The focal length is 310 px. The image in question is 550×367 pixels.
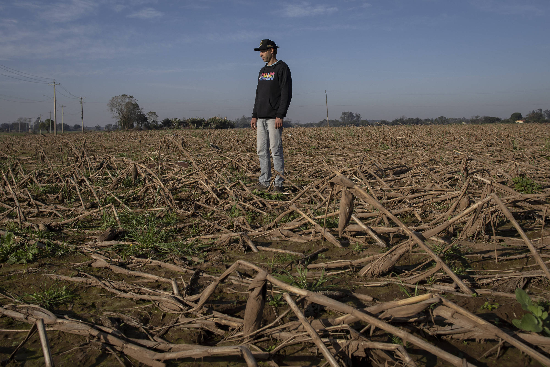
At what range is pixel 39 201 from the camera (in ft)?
14.5

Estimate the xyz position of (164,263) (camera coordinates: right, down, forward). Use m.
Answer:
(-0.85, 0.61, 2.40)

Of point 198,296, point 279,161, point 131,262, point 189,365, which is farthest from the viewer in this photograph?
point 279,161

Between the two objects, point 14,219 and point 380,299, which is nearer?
point 380,299

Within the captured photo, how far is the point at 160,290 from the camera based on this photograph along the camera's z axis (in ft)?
6.68

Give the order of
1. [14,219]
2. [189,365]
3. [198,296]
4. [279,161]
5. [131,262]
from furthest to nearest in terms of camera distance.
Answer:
[279,161]
[14,219]
[131,262]
[198,296]
[189,365]

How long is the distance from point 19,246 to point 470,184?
4625mm

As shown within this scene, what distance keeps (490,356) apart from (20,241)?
3.51 m

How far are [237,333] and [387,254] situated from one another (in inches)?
42.2

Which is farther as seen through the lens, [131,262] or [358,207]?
[358,207]

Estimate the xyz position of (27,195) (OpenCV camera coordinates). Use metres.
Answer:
(-3.21, 0.16, 4.05)

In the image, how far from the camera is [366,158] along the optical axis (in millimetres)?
6488

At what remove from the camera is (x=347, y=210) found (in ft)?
6.12

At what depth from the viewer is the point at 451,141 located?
9.74 meters

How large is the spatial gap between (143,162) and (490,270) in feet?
22.9

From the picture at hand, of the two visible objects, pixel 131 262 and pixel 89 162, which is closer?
pixel 131 262

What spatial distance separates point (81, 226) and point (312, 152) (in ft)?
22.9

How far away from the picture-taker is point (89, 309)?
6.18ft

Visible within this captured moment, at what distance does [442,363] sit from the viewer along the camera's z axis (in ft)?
4.43

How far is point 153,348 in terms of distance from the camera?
4.89 feet

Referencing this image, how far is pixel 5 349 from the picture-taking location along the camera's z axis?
1.52 metres

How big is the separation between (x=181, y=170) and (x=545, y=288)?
14.4ft

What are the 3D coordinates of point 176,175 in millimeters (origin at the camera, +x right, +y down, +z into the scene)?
(-1501, -127, 4746)
